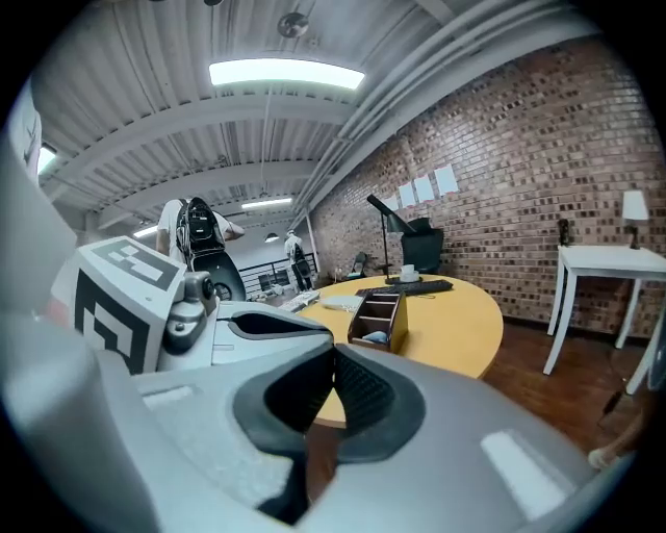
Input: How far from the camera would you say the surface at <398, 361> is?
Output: The surface at <398, 361> sits about 0.08 m away.
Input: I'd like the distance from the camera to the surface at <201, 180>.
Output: Maybe 2.24 m.
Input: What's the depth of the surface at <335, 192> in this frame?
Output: Its depth is about 3.39 m.
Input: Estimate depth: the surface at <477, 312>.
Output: 0.37 m or so.
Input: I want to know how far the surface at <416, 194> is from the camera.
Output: Depth: 1.74 m.
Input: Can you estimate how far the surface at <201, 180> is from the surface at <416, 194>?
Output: About 3.65 m apart.
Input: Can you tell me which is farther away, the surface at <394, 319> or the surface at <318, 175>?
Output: My answer is the surface at <318, 175>.
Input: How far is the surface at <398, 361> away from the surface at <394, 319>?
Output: Somewhere around 0.25 m.
